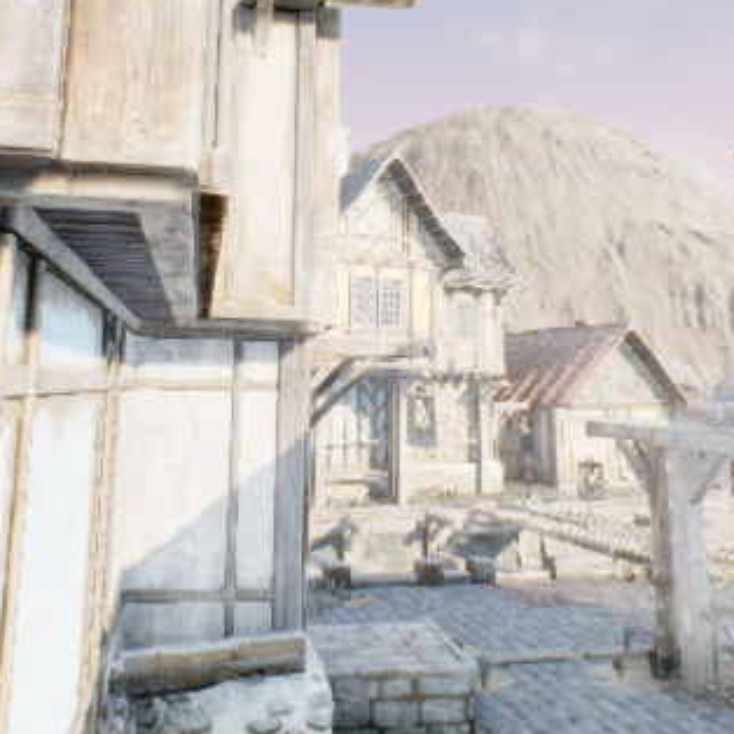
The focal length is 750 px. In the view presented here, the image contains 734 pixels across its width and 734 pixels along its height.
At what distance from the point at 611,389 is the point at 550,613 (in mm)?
18229

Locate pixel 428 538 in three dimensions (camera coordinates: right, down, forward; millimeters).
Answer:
(1568, 4455, 21410)

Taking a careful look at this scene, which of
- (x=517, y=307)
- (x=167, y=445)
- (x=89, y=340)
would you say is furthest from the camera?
(x=517, y=307)

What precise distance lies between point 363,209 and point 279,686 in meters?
15.8

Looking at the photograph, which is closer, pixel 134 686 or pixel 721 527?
pixel 134 686

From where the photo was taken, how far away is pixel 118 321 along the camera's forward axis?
4.78 meters

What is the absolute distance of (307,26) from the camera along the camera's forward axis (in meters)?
6.47

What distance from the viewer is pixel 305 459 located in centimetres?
704

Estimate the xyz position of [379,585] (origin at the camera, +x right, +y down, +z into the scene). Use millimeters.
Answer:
(152, 3709, 13964)

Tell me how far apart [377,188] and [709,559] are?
12.0 m

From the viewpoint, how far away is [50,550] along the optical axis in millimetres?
3159

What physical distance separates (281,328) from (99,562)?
8.32ft

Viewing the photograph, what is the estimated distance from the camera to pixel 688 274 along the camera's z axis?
8080cm

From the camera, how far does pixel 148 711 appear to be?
6.51 meters

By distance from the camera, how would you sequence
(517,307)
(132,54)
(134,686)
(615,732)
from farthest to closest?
(517,307), (615,732), (134,686), (132,54)

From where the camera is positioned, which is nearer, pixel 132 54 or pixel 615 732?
pixel 132 54

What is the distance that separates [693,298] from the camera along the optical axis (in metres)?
77.0

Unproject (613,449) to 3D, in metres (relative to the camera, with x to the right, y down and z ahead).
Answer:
(9.11, 2.84, 29.67)

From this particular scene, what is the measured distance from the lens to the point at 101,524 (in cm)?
471

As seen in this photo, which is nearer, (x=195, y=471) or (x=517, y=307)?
(x=195, y=471)

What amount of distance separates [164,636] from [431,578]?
8.02m

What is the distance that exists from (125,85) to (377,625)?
8.35m

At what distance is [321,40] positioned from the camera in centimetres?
662
